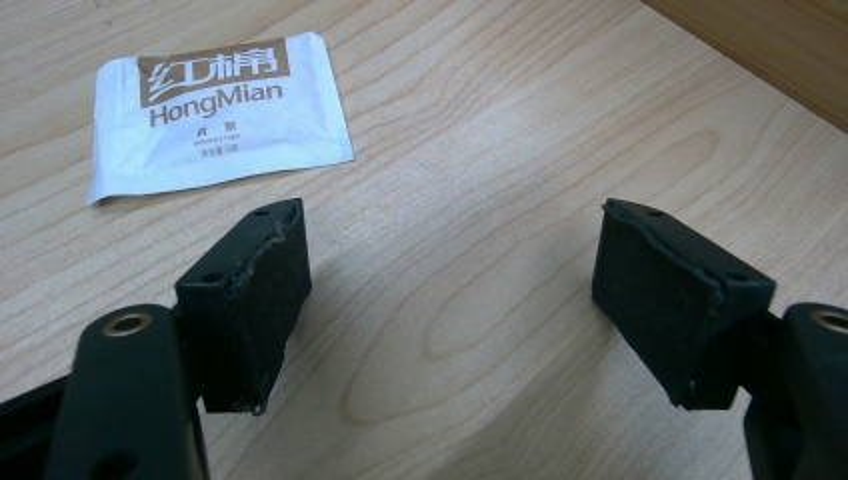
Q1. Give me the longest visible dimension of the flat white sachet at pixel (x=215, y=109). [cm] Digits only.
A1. 6.8

